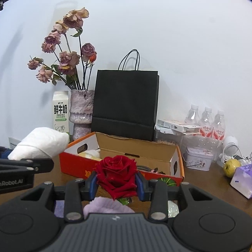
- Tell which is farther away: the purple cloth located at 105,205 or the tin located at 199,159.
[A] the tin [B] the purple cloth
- [A]
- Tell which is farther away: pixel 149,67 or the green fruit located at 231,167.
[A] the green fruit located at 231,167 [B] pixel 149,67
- [B]
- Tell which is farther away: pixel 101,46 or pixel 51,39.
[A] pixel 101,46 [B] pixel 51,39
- [A]
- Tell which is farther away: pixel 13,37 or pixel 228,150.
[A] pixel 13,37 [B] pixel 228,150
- [A]
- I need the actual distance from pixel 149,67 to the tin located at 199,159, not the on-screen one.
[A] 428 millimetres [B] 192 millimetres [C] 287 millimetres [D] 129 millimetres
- [A]
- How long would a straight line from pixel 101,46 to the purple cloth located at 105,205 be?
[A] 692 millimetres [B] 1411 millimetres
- [A]
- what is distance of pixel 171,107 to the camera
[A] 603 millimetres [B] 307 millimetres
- [A]
